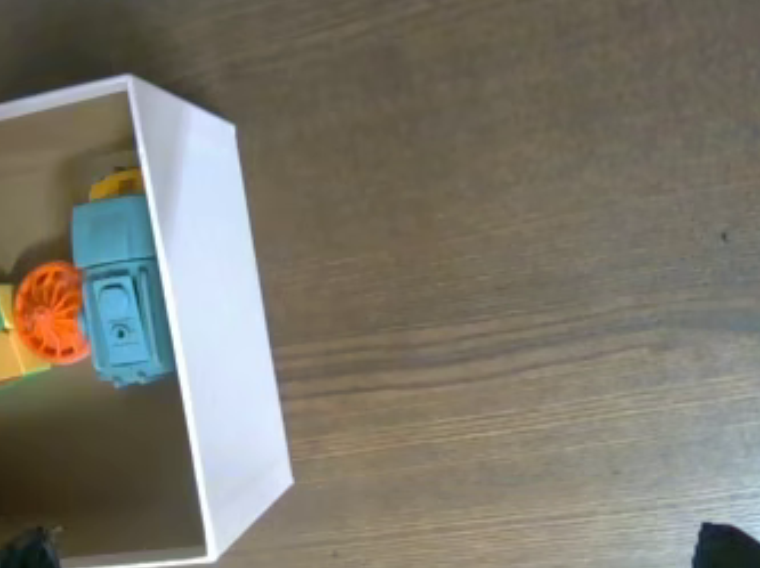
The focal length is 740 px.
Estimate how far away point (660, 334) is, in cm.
34.0
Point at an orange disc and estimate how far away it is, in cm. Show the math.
Position in the image: (49, 295)
Edge pixels: (43, 264), (56, 364)
Span in pixels = √((56 − 43)² + (364 − 264)²) = 101 px
True span ≈ 5.1 cm
Distance = focal length × true span ÷ span in pixels = 740 × 5.1 ÷ 101 = 37.4 cm
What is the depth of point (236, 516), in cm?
30.0
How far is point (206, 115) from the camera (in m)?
0.34
